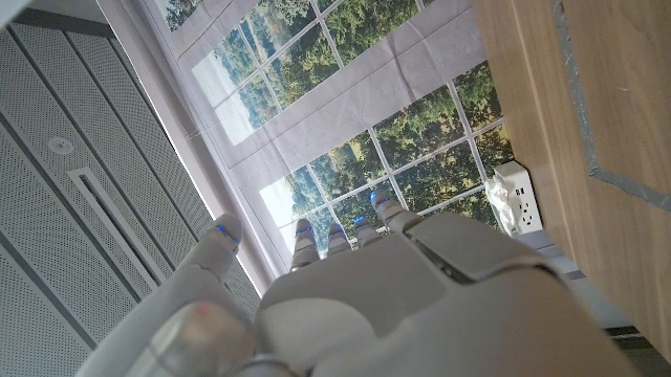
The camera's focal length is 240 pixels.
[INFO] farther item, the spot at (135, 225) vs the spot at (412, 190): the spot at (135, 225)
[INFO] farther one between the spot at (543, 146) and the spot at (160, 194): the spot at (160, 194)
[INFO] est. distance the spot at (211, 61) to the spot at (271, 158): 29.6 cm
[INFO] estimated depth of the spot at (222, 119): 70.1 cm
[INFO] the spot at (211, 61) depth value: 65.9 cm
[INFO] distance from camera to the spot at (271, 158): 69.3 cm
